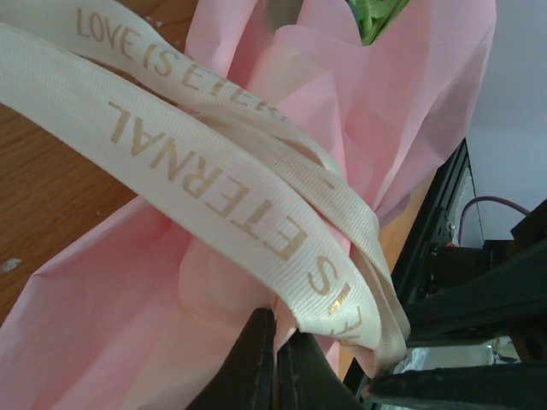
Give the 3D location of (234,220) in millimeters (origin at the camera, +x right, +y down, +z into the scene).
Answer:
(-9, 4, 82)

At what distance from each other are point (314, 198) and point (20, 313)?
0.407 feet

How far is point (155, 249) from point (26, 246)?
0.053 meters

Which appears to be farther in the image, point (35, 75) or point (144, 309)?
point (144, 309)

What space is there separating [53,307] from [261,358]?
118mm

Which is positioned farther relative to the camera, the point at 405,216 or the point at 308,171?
the point at 405,216

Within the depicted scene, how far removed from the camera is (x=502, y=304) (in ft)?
0.310

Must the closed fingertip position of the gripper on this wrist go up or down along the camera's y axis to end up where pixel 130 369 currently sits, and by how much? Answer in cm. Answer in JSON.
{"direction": "down", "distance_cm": 3.7}

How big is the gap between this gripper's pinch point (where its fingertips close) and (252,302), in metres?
0.010

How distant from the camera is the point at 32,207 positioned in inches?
5.24

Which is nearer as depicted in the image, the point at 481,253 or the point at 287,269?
the point at 287,269

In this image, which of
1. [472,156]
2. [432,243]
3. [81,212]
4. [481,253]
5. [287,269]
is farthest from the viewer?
[472,156]

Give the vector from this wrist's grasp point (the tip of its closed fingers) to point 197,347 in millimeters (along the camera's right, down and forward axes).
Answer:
(-30, 21, 36)

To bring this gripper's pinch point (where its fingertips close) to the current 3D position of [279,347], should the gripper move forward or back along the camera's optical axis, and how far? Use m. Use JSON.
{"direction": "back", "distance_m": 0.024}

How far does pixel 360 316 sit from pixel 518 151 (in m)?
0.677

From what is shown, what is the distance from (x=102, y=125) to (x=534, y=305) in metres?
0.128

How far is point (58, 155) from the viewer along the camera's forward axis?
14.0 cm

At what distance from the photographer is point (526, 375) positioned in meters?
0.085

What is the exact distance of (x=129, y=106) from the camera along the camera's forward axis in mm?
85

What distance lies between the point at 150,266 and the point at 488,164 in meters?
0.684

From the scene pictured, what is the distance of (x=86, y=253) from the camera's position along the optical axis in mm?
146

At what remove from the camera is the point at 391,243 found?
0.386 metres

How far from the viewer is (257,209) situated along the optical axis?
0.082 meters

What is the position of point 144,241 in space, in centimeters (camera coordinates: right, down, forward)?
(-6.2, 1.7, 16.3)

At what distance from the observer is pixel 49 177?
0.138m

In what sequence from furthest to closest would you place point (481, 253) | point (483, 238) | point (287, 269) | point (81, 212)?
point (483, 238) > point (481, 253) > point (81, 212) > point (287, 269)

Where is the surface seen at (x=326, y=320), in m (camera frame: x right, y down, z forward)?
(0.013, 0.027, 0.080)
